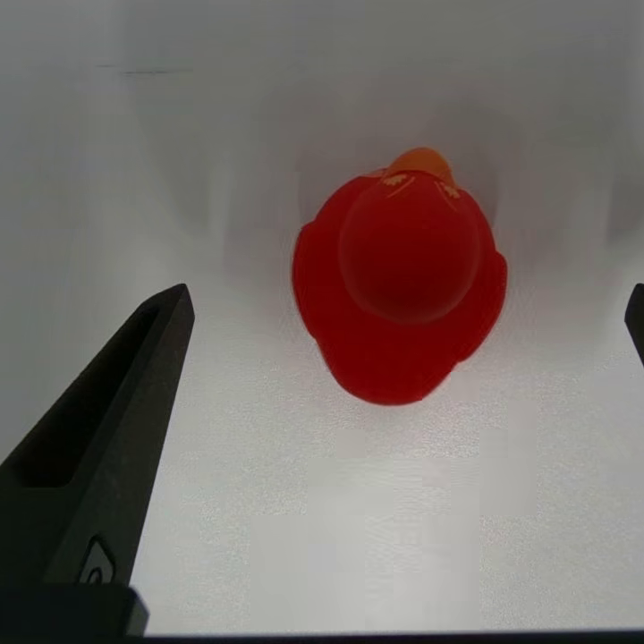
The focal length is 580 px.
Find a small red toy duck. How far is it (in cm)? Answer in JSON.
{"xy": [398, 262], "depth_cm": 10.4}
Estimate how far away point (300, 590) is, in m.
0.16
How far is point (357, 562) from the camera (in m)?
0.16
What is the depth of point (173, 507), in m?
0.15
